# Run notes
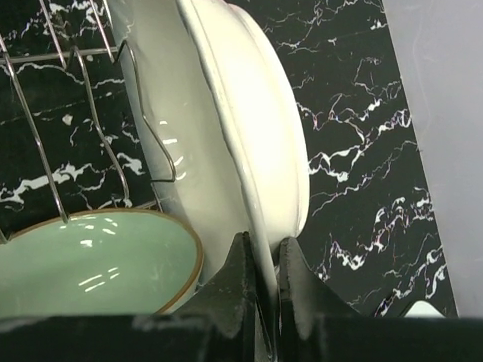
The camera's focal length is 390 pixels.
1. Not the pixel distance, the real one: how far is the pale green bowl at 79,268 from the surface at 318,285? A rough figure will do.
0.22 m
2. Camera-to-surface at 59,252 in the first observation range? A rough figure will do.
0.26 m
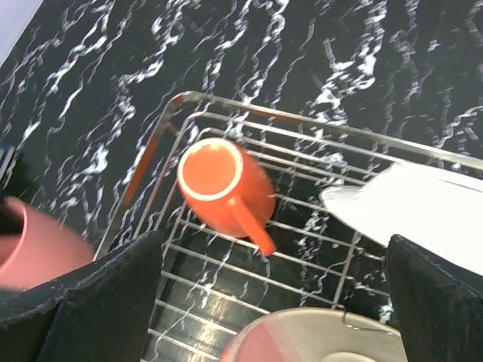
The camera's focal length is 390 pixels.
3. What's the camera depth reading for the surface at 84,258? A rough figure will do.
0.43 m
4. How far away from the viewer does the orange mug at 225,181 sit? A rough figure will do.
0.33 m
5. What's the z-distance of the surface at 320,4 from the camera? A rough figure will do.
0.54 m
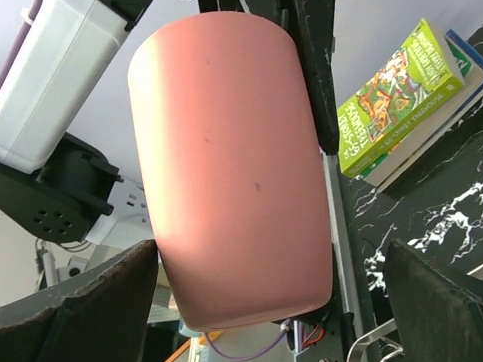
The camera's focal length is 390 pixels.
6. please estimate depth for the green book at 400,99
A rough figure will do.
0.49 m
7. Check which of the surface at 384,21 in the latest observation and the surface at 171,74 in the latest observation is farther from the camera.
The surface at 384,21 in the latest observation
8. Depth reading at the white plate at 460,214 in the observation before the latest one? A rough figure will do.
0.22 m
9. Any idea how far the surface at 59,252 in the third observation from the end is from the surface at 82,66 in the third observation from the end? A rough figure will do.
0.13 m
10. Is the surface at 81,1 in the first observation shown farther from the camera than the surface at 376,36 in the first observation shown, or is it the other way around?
The surface at 376,36 in the first observation shown
